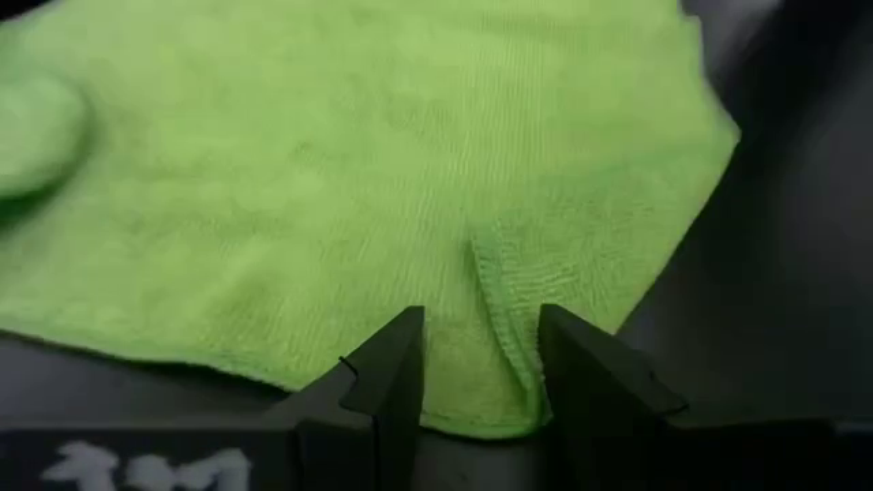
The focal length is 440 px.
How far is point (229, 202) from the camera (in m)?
0.13
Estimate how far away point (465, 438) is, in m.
0.10
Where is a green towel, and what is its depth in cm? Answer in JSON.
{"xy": [344, 161], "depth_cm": 14.7}
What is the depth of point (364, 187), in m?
0.14
